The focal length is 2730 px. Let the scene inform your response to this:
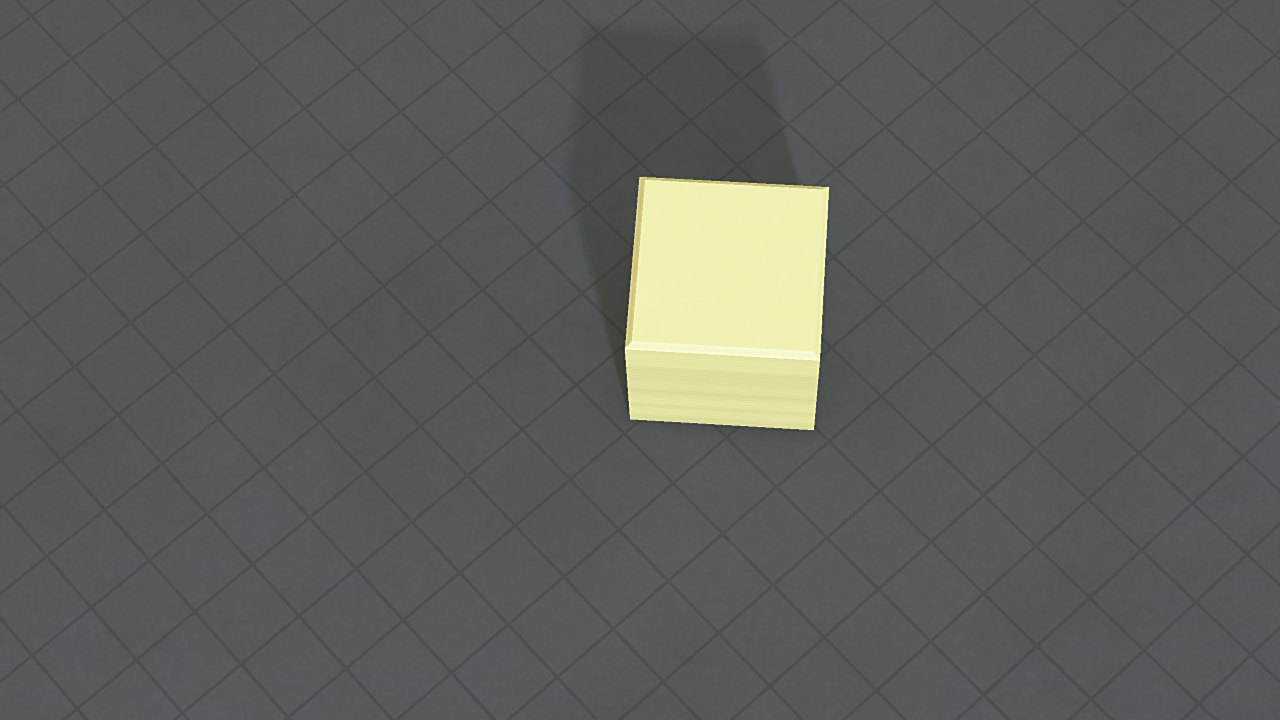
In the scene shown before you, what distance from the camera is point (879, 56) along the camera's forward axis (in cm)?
42.9

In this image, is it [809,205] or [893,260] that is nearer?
[809,205]

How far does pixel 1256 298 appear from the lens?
41.0 cm

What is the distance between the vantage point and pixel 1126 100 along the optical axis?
42.4 centimetres

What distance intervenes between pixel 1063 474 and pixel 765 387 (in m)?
0.05

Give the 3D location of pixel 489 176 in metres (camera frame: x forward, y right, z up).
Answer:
(0.422, -0.023, 0.028)

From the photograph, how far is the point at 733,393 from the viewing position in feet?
1.29

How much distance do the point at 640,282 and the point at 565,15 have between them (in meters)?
0.07

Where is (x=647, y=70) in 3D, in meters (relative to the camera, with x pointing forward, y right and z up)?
(0.429, 0.001, 0.045)

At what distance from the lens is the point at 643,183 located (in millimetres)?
390

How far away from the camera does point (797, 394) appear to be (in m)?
0.39

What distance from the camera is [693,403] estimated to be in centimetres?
39.6

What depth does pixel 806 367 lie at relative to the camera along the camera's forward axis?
1.252 ft

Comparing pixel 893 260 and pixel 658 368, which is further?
pixel 893 260

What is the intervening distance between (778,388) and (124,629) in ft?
0.33

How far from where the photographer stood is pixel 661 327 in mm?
381

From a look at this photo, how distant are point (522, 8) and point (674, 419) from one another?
7.6cm

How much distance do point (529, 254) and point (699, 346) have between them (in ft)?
0.15

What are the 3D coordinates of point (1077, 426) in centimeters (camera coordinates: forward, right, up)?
(40.2, 6.5, -1.0)
